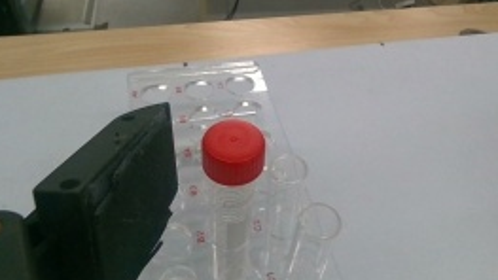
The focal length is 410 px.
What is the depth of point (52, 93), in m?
0.326
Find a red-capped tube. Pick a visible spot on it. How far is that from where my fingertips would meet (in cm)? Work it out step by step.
Where the fingertips would meet: at (334, 142), depth ≈ 11.2 cm
Red-capped tube: at (233, 176), depth ≈ 13.0 cm
Ahead = object depth - fingertip depth = 13.0 - 11.2 = 1.8 cm
Right of the fingertips ≈ -3.0 cm
Down from the fingertips ≈ 1.2 cm
Straight-line distance = √(ahead² + right² + down²) = √(1.8² + (-3.0)² + 1.2²) = 3.7 cm
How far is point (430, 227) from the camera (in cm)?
26.6
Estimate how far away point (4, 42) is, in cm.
39.9
